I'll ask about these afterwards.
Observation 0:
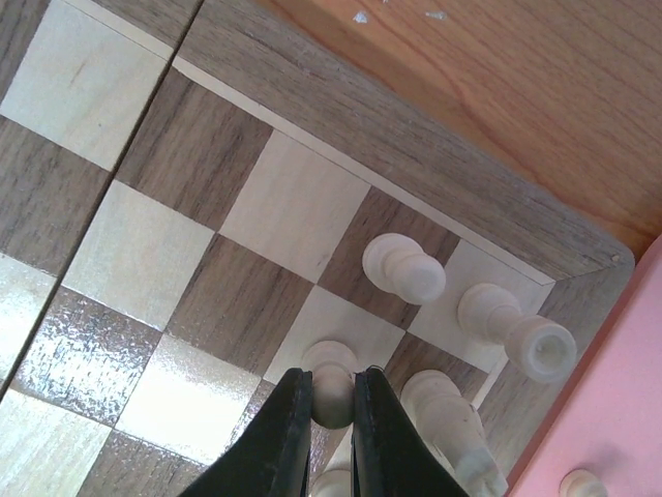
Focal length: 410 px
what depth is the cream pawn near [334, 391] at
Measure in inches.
approx. 3.4 in
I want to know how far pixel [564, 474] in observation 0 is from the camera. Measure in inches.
approx. 6.1 in
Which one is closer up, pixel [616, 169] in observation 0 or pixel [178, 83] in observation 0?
pixel [178, 83] in observation 0
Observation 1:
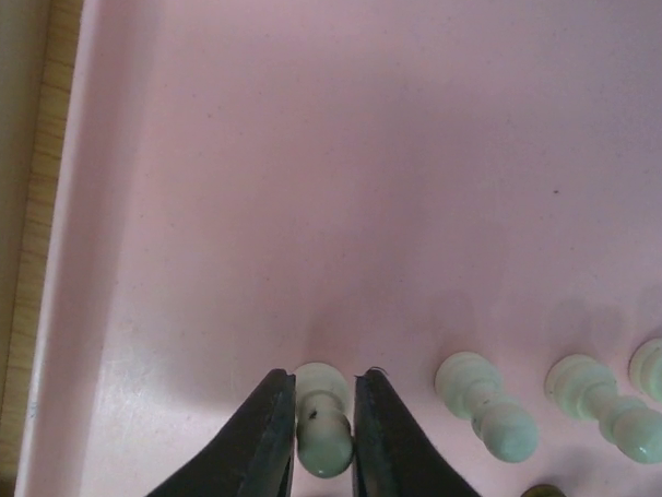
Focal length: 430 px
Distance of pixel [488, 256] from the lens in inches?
approx. 4.2 in
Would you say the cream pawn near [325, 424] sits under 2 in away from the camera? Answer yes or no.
no
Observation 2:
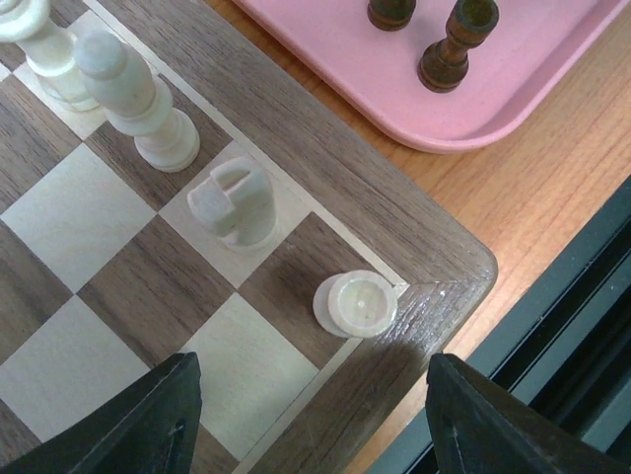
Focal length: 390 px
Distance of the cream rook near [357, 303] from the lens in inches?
approx. 2.9 in
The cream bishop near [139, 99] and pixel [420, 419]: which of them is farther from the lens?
pixel [420, 419]
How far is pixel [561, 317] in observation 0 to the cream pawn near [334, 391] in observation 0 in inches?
approx. 3.0 in
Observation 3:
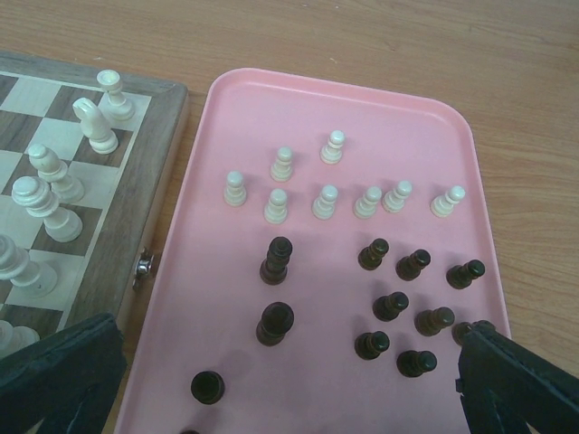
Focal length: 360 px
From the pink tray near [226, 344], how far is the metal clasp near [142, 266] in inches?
approx. 2.6 in
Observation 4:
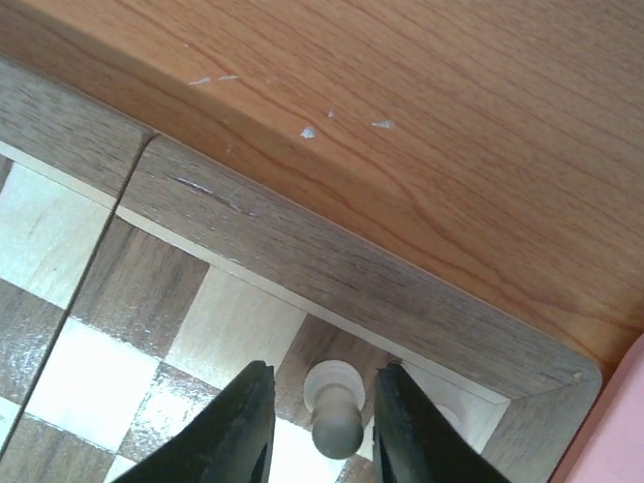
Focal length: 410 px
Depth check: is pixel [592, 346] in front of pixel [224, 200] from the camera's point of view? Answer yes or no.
no
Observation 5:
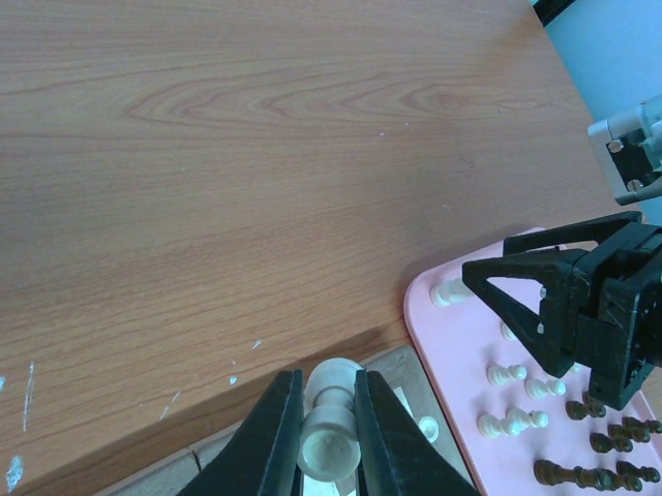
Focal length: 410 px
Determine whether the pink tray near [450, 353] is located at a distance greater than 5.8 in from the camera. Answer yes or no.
yes
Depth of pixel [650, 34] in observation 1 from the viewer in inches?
approx. 3.9 in
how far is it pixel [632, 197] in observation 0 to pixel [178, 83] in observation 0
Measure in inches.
approx. 6.1 in
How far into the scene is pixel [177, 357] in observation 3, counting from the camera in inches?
approx. 7.9 in
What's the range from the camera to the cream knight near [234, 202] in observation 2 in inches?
approx. 2.7 in
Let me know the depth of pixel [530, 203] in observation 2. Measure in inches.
approx. 5.4 in
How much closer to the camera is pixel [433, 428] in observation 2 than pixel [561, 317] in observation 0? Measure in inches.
1.1 in
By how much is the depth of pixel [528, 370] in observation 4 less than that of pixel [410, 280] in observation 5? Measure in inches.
7.8 in
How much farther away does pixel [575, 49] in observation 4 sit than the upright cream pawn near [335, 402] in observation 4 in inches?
approx. 1.5 in
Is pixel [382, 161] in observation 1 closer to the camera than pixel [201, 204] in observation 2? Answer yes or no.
no
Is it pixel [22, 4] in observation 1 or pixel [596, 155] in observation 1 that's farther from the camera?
pixel [596, 155] in observation 1
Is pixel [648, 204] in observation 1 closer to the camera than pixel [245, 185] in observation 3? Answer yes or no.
yes
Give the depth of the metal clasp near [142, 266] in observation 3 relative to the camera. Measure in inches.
approx. 8.2 in
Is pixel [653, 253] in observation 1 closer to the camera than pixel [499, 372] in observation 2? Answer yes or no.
yes
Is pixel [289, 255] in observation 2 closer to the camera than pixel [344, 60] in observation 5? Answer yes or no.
yes
